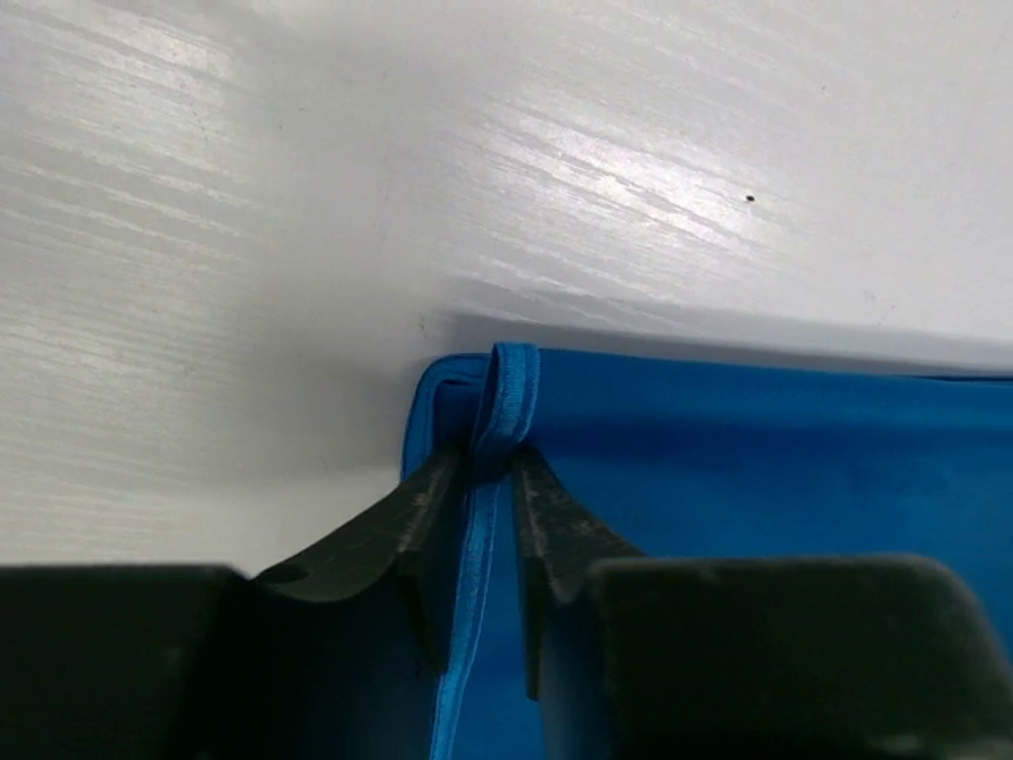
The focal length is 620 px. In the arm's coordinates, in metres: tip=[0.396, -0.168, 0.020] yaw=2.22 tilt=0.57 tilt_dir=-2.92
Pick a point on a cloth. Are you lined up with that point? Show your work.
Cloth: pixel (705, 459)
Going straight down, the gripper lands at: (486, 456)
Offset right in the image ≈ 0.061 m
Offset up in the image ≈ -0.011 m
Image right, in the arm's axes = (cos(yaw), sin(yaw)) = (cos(2.22), sin(2.22)) = (-0.605, 0.797)
Image up, in the arm's axes = (-sin(yaw), cos(yaw)) = (-0.797, -0.605)
Move = offset right · image right + offset up · image up = 0.061 · (-0.605, 0.797) + (-0.011) · (-0.797, -0.605) = (-0.028, 0.055) m
Target = tip + move = (0.396, -0.168) + (-0.028, 0.055) = (0.368, -0.113) m
Length of the move = √((-0.028)² + 0.055²) = 0.062 m
Lined up (within 0.02 m)? 0.062 ≥ 0.02, so no
